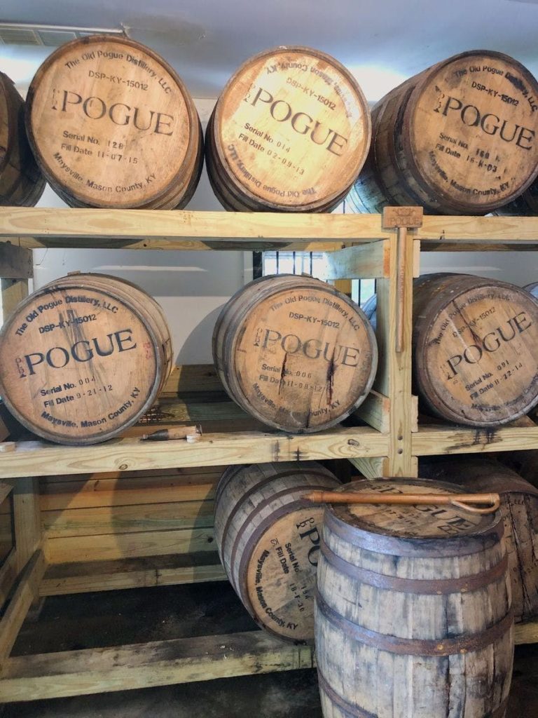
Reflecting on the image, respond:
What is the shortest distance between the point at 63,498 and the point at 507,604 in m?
2.46

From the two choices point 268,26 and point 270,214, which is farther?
point 268,26

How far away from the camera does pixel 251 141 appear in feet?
6.35

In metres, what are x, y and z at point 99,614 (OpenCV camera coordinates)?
(-0.91, 1.38, 2.81)

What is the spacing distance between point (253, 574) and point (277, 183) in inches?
60.4

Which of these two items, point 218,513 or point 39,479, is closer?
point 218,513

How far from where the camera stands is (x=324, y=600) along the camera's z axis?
1.68 m

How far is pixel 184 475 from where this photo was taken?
125 inches

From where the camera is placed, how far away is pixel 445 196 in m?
2.07

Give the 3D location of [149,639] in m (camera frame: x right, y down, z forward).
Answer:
(-0.60, 1.40, 2.62)

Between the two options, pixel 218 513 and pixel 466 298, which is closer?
pixel 466 298

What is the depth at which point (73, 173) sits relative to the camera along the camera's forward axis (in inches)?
72.9

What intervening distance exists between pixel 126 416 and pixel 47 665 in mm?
1149

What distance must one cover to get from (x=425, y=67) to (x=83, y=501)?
10.8ft

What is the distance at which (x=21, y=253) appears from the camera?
8.91 ft

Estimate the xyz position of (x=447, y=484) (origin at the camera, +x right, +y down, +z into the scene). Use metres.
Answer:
(0.67, 0.47, 1.96)

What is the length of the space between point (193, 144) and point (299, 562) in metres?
1.68

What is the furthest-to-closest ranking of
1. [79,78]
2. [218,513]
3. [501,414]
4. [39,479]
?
[39,479] > [218,513] > [501,414] > [79,78]

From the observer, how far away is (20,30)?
99.0 inches

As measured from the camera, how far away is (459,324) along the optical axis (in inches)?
83.1

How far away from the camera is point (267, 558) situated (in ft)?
6.87

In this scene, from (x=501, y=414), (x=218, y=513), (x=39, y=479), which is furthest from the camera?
(x=39, y=479)

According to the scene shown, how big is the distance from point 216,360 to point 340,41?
1805mm
